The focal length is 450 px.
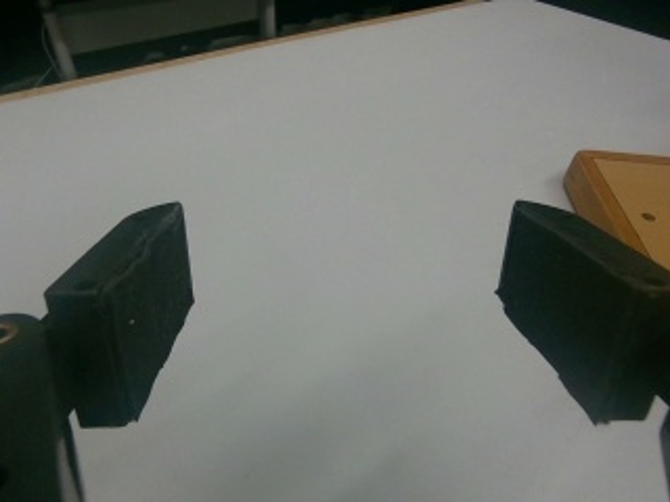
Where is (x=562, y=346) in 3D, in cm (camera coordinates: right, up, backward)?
(4.2, -1.8, -8.6)

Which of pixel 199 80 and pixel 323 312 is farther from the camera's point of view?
pixel 199 80

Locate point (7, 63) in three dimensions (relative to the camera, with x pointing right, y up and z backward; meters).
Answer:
(-1.070, 0.612, -1.422)

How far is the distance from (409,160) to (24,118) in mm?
273

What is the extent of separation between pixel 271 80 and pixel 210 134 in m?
0.110

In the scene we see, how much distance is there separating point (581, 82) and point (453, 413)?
1.314ft

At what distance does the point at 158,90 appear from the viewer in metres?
0.361

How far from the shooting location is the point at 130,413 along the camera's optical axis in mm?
73

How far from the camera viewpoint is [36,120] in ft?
1.015

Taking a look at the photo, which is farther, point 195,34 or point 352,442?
point 195,34

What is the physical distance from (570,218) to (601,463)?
111 millimetres

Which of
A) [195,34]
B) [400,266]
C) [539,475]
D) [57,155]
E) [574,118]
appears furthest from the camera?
[195,34]

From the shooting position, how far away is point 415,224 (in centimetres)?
25.0

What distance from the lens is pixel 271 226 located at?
9.43 inches

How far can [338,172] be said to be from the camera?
0.285m

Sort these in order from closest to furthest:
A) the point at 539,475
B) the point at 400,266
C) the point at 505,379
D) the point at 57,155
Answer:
the point at 539,475, the point at 505,379, the point at 400,266, the point at 57,155

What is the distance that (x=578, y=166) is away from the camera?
0.279m

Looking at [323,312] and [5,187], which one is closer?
[323,312]

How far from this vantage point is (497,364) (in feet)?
0.606

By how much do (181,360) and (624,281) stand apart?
0.151 meters

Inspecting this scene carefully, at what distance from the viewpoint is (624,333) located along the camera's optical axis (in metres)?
0.072

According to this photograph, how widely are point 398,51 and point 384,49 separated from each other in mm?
16

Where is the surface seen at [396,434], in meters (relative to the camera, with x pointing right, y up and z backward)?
(0.021, -0.064, -0.159)
